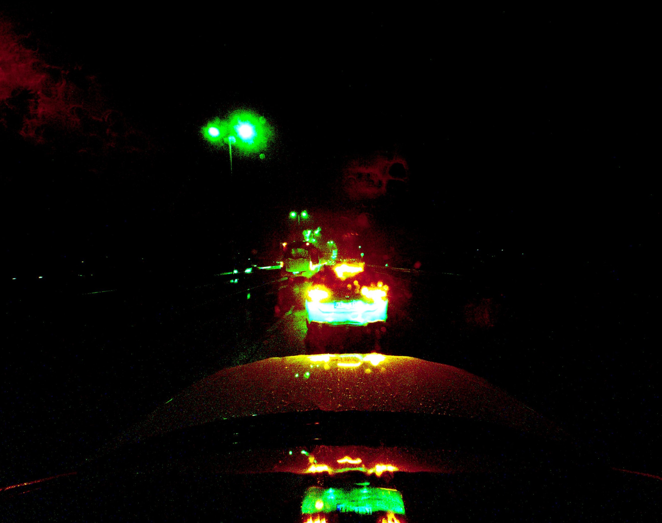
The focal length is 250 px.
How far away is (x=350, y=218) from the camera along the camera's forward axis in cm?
474

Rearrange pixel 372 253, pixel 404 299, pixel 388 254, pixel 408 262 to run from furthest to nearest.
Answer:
pixel 372 253
pixel 388 254
pixel 408 262
pixel 404 299

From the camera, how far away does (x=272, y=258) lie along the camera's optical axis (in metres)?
69.0

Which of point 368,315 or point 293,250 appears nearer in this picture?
point 368,315

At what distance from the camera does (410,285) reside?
1431cm

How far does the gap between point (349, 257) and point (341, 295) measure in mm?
761

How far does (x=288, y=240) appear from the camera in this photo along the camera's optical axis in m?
18.8

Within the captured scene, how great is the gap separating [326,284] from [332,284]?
0.12 m

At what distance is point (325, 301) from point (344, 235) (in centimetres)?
133

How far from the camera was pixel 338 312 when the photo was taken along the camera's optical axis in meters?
4.75

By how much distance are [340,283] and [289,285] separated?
47.7ft

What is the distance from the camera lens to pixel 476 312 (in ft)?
23.4

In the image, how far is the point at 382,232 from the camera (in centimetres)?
4921

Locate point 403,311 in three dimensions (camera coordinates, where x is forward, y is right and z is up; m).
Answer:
(7.25, 2.00, -1.49)

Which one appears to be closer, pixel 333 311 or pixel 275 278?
pixel 333 311

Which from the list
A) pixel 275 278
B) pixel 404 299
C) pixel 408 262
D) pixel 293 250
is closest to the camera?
pixel 404 299

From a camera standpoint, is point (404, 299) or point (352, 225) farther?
point (404, 299)

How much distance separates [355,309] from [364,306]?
0.19 m

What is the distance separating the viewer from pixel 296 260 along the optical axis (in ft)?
61.8

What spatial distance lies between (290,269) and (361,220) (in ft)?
47.6

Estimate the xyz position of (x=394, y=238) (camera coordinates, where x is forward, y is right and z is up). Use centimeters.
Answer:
(3793, 903, 332)

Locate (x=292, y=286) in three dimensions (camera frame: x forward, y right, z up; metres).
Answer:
(18.85, -3.27, -1.96)

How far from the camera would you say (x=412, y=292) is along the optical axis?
11.9 meters
